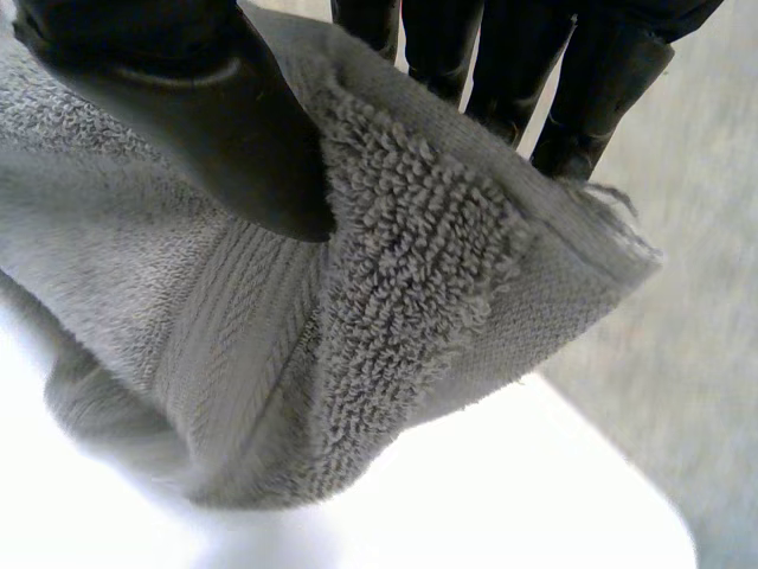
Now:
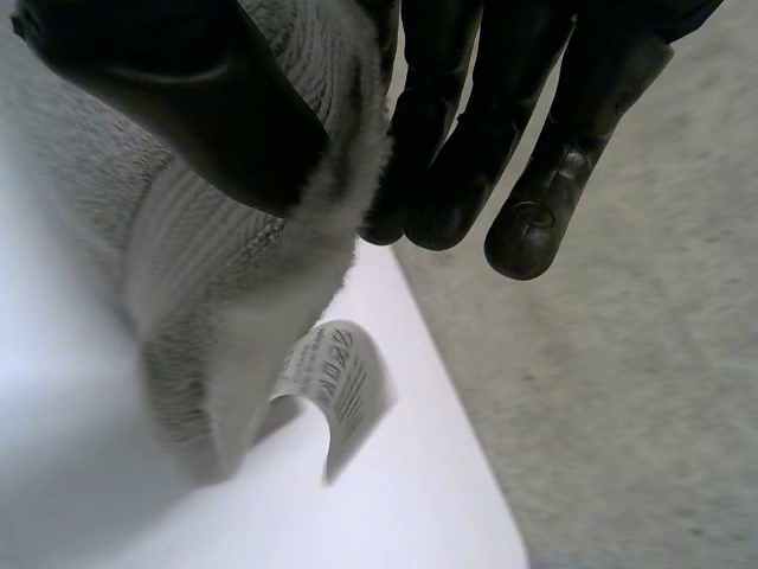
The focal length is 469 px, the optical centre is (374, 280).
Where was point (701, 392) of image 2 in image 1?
out of view
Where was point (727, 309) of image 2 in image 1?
out of view
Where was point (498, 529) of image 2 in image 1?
[638, 496]
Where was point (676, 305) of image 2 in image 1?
[726, 201]
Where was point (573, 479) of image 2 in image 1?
[695, 417]
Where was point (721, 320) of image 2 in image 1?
out of view
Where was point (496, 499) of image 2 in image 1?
[623, 466]
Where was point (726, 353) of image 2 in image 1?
out of view
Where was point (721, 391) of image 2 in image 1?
out of view
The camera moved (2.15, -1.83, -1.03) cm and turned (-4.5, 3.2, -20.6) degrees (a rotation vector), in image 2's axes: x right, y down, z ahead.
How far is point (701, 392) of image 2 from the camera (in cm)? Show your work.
In image 1: out of view, so can't triangulate
Estimated depth ≈ 53.7 cm
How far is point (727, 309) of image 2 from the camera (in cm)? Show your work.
In image 1: out of view, so can't triangulate
Estimated depth ≈ 52.1 cm
